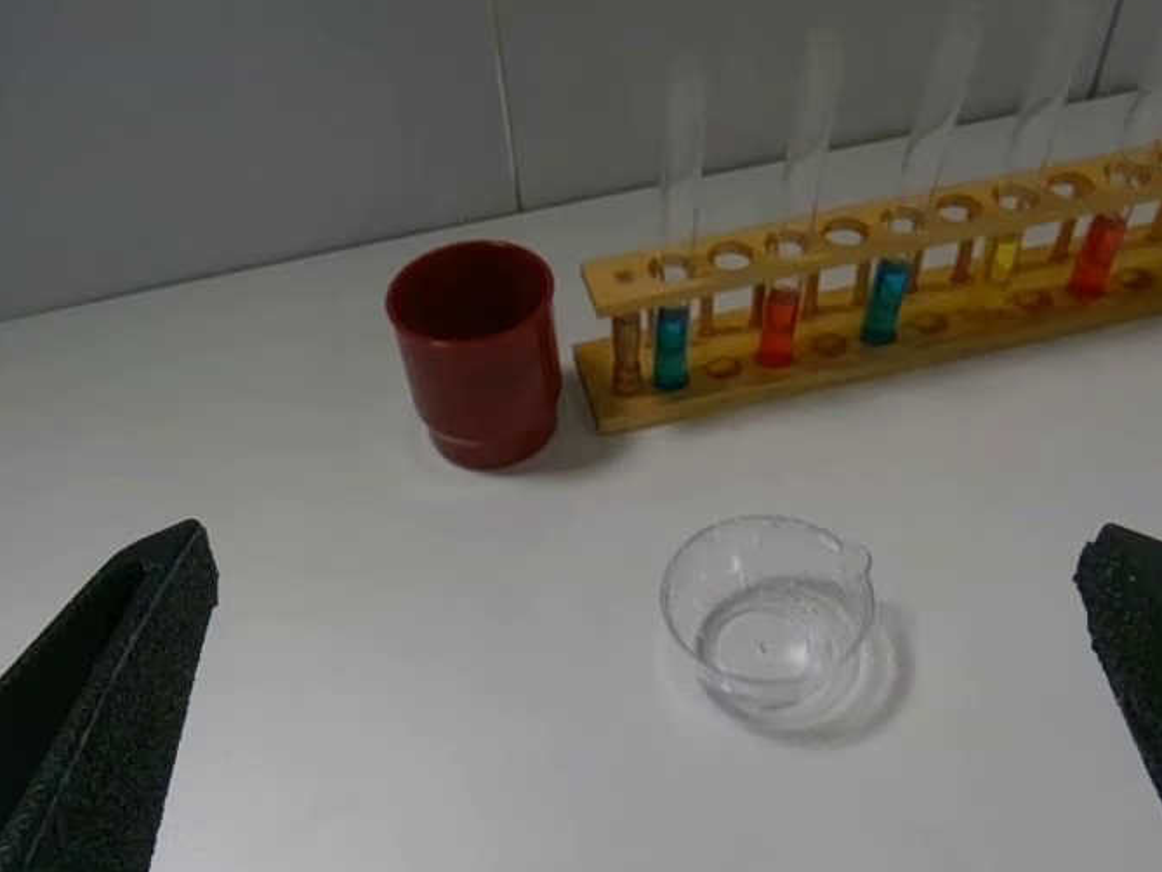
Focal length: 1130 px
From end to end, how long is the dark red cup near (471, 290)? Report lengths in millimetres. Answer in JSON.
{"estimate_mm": 112}

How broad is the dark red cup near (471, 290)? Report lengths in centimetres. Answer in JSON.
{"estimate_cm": 7.4}

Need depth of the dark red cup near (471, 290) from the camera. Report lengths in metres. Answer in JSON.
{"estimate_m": 0.572}

